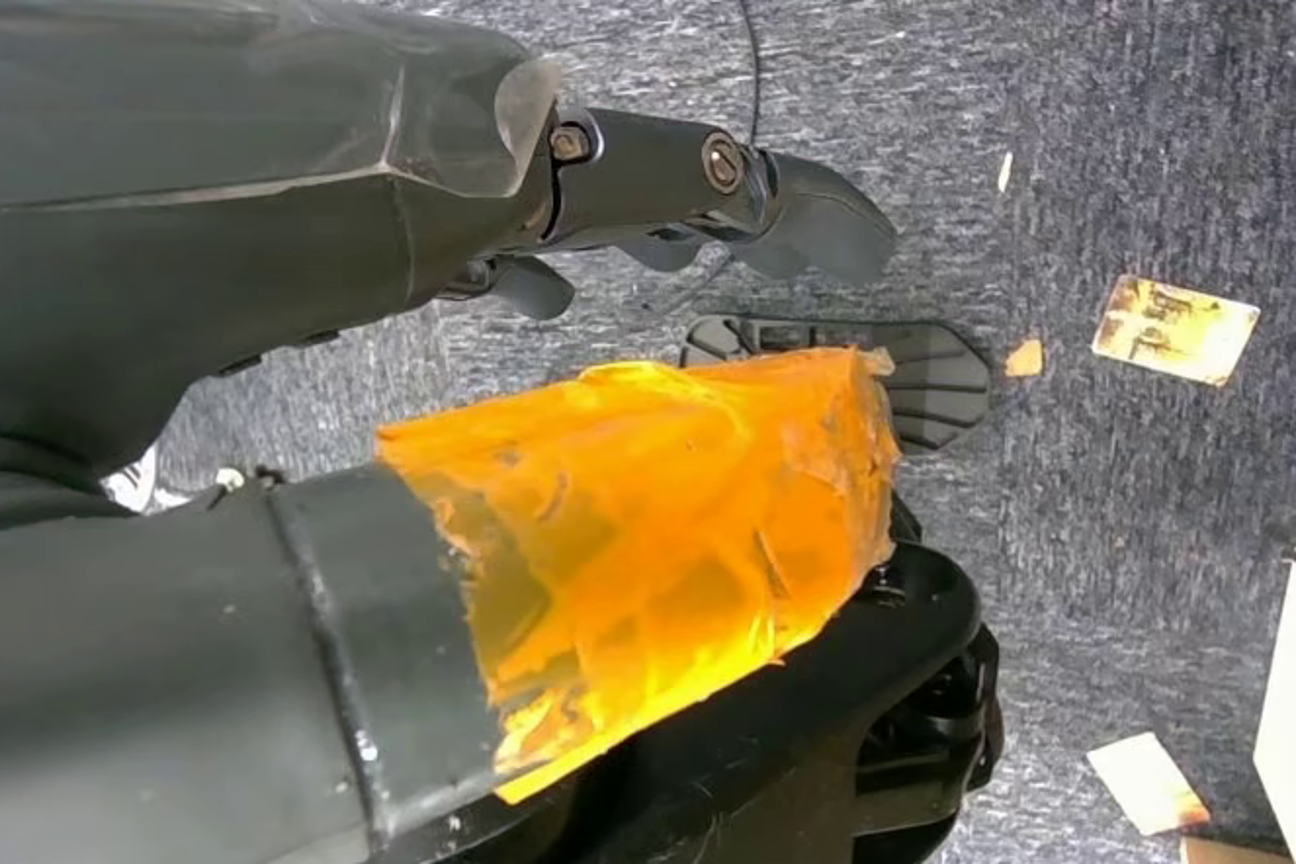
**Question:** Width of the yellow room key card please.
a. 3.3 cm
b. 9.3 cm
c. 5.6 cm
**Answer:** c

